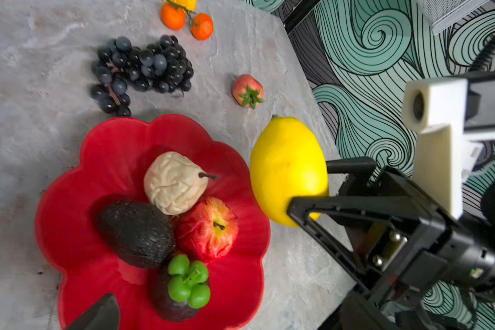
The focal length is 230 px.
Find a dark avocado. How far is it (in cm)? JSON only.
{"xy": [136, 234], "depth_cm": 22.1}
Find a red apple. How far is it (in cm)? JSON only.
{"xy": [208, 228], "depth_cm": 25.1}
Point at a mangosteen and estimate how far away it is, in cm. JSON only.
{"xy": [179, 293], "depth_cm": 21.8}
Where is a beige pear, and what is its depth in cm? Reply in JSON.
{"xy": [172, 182], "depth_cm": 24.7}
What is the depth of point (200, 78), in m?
0.424
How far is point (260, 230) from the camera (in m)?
0.324
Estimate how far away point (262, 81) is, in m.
0.539
